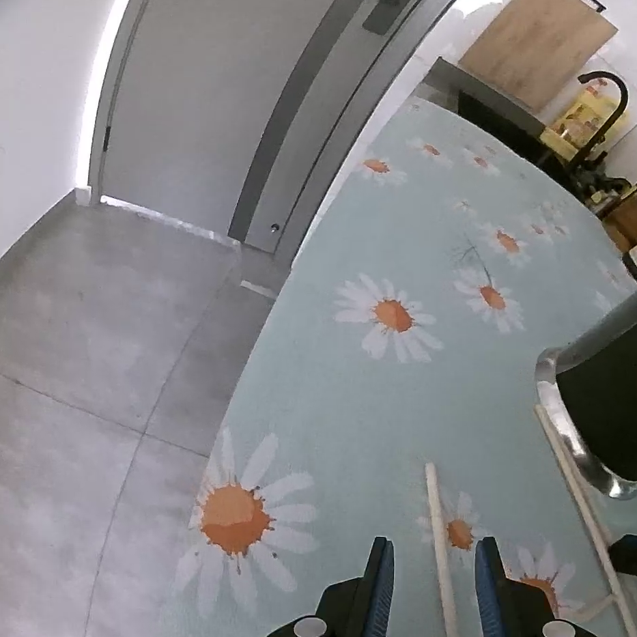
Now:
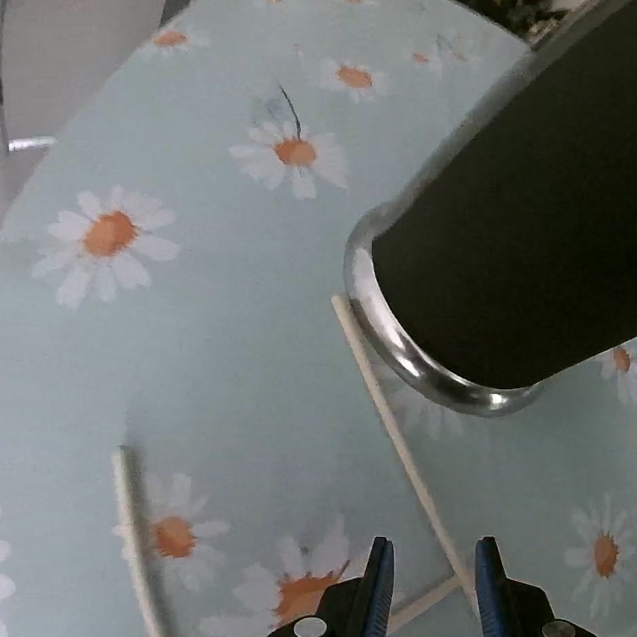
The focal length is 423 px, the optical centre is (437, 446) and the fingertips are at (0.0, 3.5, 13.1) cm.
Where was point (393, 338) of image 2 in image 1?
[571, 437]
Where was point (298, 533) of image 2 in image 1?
[530, 548]
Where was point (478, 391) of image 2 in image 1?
[612, 479]
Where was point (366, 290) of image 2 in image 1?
[554, 404]
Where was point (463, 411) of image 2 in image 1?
[604, 492]
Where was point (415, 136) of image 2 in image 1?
[552, 298]
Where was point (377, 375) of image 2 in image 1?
[566, 458]
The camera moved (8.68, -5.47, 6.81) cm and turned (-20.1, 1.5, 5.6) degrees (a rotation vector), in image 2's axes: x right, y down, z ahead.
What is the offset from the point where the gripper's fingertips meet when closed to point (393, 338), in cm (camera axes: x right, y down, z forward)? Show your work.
Match in image 1: (571, 437)
Lens distortion: small
Without the rotation = (571, 437) rotated by (20.1, -1.5, -5.6) degrees = (560, 268)
Shift in x = 560 - 393 = 167 px
Pixels from centre = 560 - 437 = 123 px
Depth = (focal length · move right - pixels from centre · move ahead) / shift = (423 · 8.68 - 123 · 6.81) / 167 = (3671.64 - 837.63) / 167 = 2834.01 / 167 = 17.0 cm
Right of the camera ≈ -1.8 cm
Down from the camera ≈ -4.5 cm
From the fingertips = (right, down, depth) - fingertips = (-1.8, -4.5, 17.0) - (0.0, 3.5, 13.1) = (-1.8, -8.0, 3.9) cm
Is that point where the fingertips would close? no
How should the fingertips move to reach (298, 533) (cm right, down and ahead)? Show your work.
Match in image 1: (530, 548)
Lens distortion: small
Without the rotation = (530, 548) rotated by (20.1, -1.5, -5.6) degrees = (519, 389)
Shift in x = 519 - 298 = 221 px
Pixels from centre = 519 - 437 = 82 px
Depth = (focal length · move right - pixels from centre · move ahead) / shift = (423 · 8.68 - 82 · 6.81) / 221 = (3671.64 - 558.42) / 221 = 3113.22 / 221 = 14.1 cm
Right of the camera ≈ -4.9 cm
Down from the camera ≈ 3.0 cm
From the fingertips = (right, down, depth) - fingertips = (-4.9, 3.0, 14.1) - (0.0, 3.5, 13.1) = (-4.9, -0.5, 1.0) cm
Is that point where the fingertips would close? maybe
